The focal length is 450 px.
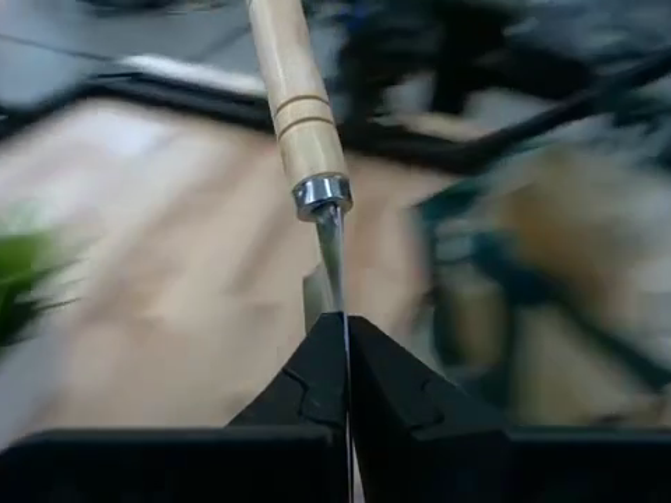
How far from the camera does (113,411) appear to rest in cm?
27.0

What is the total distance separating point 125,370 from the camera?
0.295 metres

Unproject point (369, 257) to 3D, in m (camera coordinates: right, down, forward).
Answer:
(0.033, 0.006, 0.454)

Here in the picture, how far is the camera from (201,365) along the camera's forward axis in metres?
0.312

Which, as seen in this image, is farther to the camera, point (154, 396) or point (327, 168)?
point (154, 396)

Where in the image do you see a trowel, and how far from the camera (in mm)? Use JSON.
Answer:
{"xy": [302, 118], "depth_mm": 114}

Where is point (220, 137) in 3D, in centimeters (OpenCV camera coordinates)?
(-15.8, -15.6, 61.0)

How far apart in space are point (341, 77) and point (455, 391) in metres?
0.481

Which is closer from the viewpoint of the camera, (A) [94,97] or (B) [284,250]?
(B) [284,250]

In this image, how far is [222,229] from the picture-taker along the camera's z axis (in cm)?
44.9

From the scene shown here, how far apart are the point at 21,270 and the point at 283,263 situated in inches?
9.39

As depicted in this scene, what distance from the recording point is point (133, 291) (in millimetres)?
358

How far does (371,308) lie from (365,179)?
0.226 metres

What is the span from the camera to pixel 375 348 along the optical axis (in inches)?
3.38

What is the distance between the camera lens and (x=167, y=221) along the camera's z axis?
44.5 cm

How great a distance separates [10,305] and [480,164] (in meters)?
0.519

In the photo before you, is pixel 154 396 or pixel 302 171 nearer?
pixel 302 171

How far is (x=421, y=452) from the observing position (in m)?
0.056
